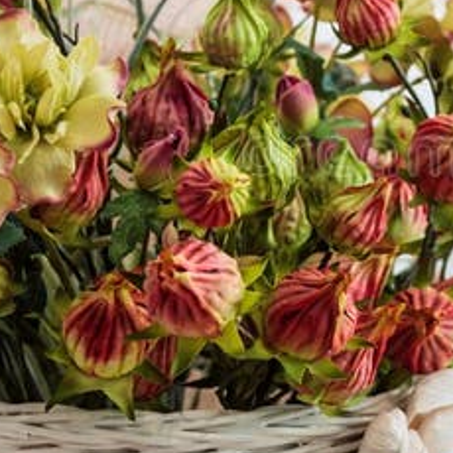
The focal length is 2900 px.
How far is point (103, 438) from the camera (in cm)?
118.4
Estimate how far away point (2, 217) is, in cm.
114.0
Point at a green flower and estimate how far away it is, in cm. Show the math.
Position in the image: (44, 101)
Opposite edges: (14, 14), (69, 186)
Size in the image = √((69 - 14)² + (186 - 14)²) = 181 px
Real size ≈ 7.1 cm
Distance = focal length × real size / size in the image = 2900 × 7.1 / 181 = 113.8 cm
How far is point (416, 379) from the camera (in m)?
1.222
